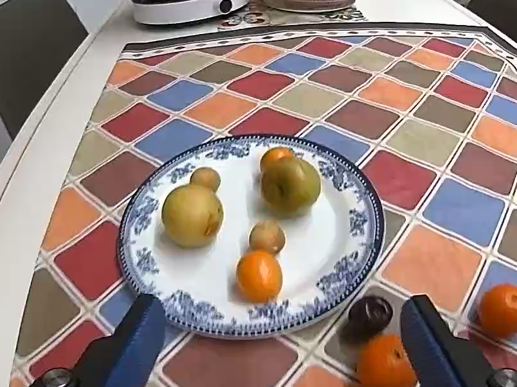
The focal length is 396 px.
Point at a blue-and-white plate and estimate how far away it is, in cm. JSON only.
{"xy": [355, 225], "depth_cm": 31.3}
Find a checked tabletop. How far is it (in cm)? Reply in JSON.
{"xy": [448, 122], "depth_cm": 43.5}
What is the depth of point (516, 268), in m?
0.28
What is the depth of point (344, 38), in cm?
62.5
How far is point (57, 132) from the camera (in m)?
0.45
